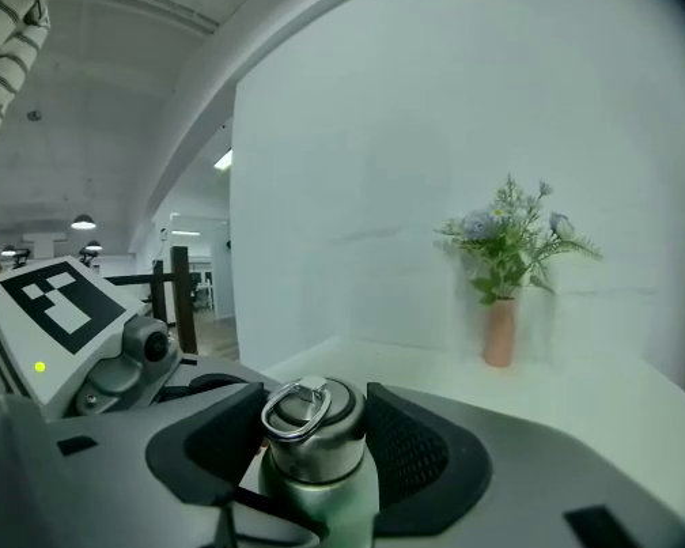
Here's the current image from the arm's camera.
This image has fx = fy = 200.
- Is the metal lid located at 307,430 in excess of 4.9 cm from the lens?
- yes
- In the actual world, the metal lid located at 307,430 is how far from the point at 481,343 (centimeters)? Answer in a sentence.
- The metal lid located at 307,430 and the point at 481,343 sit about 45.4 cm from each other.
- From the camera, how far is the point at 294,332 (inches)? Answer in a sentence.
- The point at 294,332 lies at roughly 26.8 in from the camera.
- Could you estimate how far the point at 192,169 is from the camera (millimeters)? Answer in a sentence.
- The point at 192,169 has a depth from the camera of 2980 mm.
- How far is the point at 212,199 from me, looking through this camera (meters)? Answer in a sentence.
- Seen from the camera, the point at 212,199 lies at a depth of 3.653 m.
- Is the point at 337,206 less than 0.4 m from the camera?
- no
